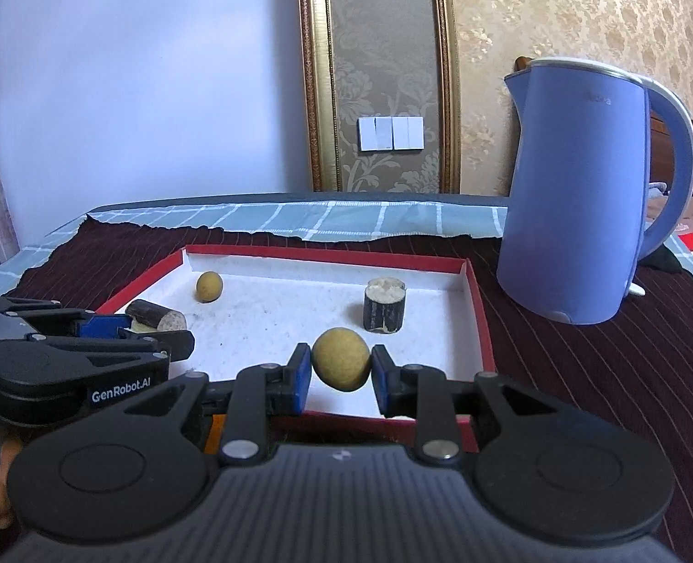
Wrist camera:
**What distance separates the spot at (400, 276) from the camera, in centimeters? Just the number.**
32.9

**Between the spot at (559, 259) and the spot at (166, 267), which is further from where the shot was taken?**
spot at (166, 267)

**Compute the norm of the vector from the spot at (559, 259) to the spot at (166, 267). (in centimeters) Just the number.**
39.7

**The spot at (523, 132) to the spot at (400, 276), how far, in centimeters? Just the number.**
18.8

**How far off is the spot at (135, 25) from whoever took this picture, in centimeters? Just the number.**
66.7

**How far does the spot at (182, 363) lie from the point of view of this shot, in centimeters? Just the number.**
24.8

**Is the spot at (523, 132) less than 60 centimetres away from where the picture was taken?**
yes

